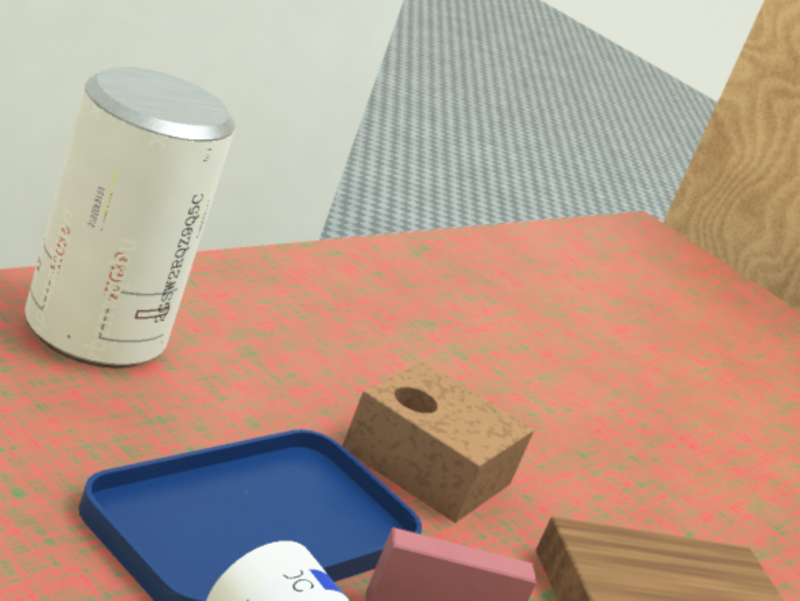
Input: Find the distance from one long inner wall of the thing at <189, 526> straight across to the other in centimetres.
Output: 7.5 cm
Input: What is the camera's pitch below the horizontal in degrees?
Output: 25 deg
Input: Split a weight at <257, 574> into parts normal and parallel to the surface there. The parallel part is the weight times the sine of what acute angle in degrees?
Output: 35 deg
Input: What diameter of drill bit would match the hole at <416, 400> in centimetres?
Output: 2.1 cm
